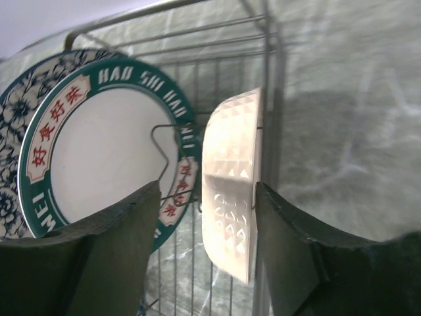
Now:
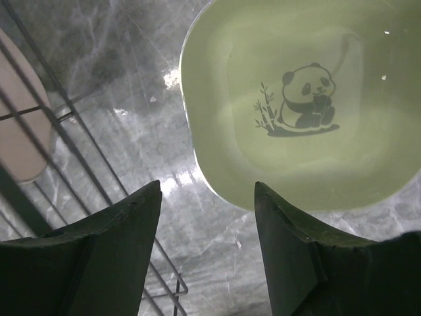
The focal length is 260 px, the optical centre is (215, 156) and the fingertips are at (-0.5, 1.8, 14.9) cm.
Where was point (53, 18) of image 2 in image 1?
[295, 155]
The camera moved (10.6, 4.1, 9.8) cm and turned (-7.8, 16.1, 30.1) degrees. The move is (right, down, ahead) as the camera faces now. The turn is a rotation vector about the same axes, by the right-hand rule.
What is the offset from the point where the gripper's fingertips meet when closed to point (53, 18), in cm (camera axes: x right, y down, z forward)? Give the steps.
Match in image 1: (295, 155)
Lens distortion: small
Corrected for the turn = (295, 155) rotated by (7.8, -16.1, -30.1) degrees = (203, 101)
Parallax in x = 203 - 53 = 150 px
Pixels from centre = 203 - 215 = -12 px
Depth = (focal length × move right - pixels from centre × move ahead) / parallax = (260 × 10.6 - (-12) × 9.8) / 150 = (2756 - (-117.6)) / 150 = 2873.6 / 150 = 19.2 cm
Right of the camera ≈ -12.2 cm
Down from the camera ≈ -10.4 cm
Offset = (right, down, depth) - fingertips = (-12.2, -10.4, 19.2) - (-0.5, 1.8, 14.9) = (-11.7, -12.2, 4.3) cm
Between the fingers? no
